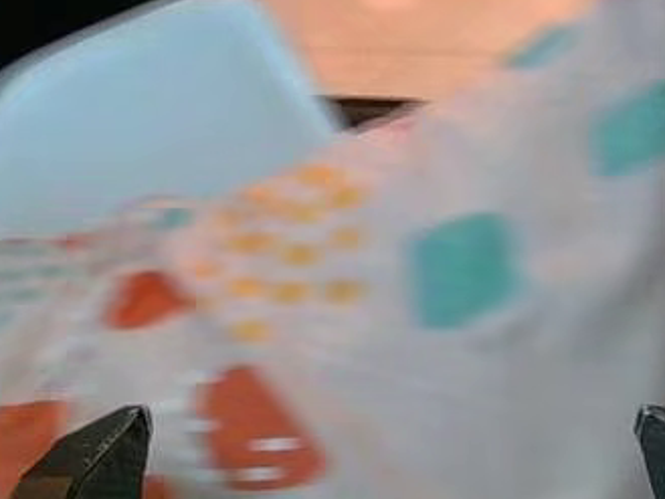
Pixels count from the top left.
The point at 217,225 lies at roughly 43 centimetres from the camera.
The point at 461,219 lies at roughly 35 centimetres from the camera.
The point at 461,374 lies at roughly 34 centimetres from the camera.
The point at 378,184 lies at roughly 38 centimetres from the camera.
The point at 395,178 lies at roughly 37 centimetres from the camera.
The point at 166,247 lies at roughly 44 centimetres from the camera.
